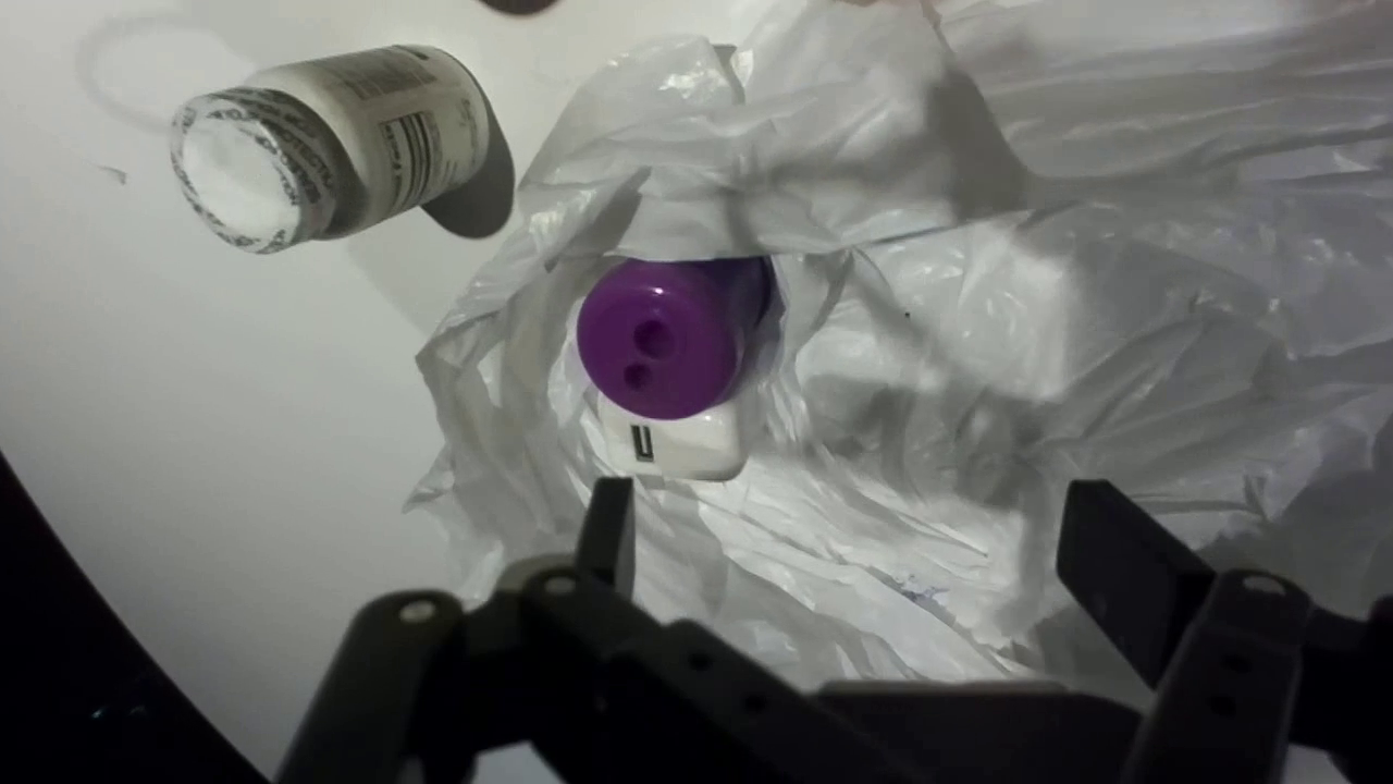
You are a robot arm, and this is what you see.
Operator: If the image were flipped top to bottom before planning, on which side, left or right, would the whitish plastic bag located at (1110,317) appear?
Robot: right
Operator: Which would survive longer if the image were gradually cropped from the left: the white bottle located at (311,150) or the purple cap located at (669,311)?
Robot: the purple cap
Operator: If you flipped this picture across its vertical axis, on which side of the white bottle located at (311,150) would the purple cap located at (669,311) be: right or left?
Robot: left
